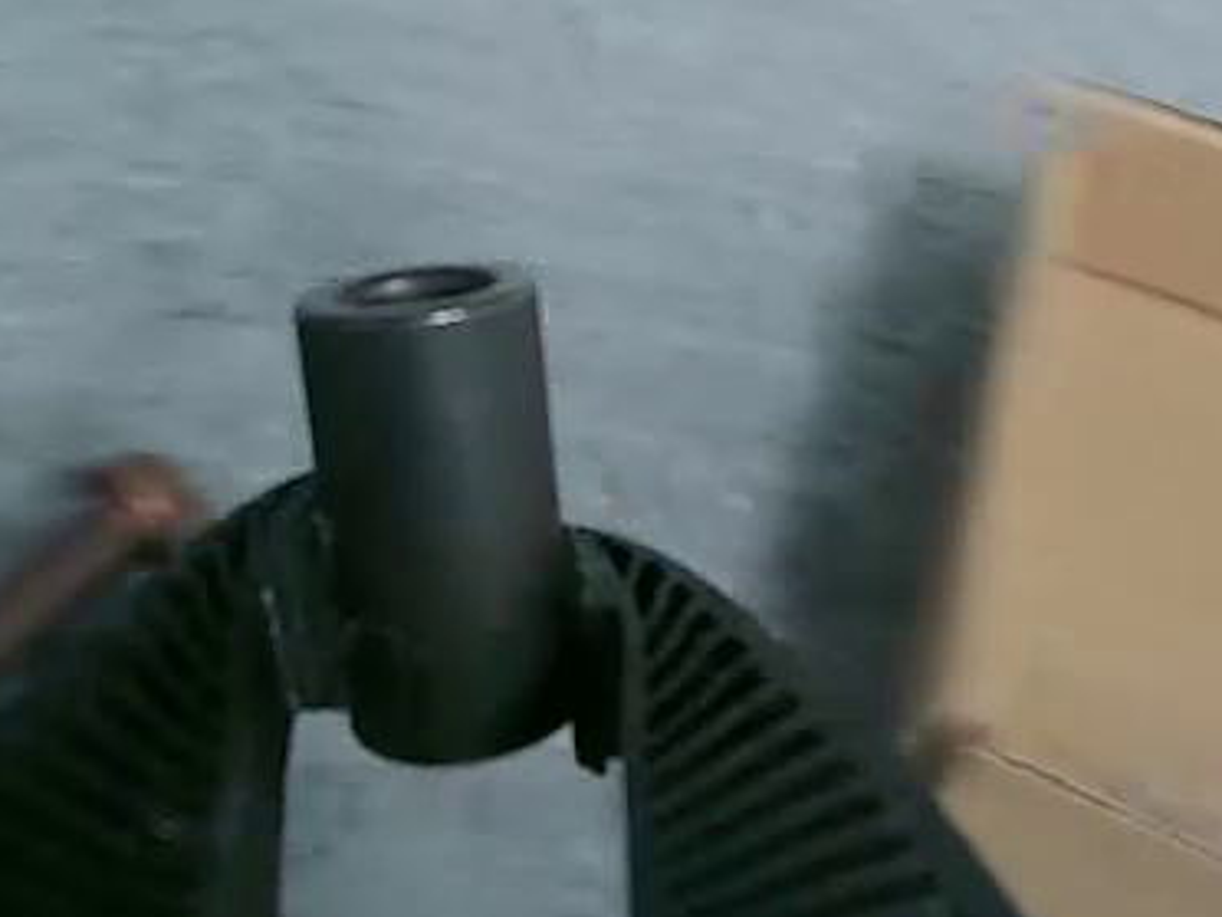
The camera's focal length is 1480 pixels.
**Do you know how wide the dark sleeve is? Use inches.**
0.7 in

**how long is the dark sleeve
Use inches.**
1.5 in

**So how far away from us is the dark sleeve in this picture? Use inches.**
4.1 in

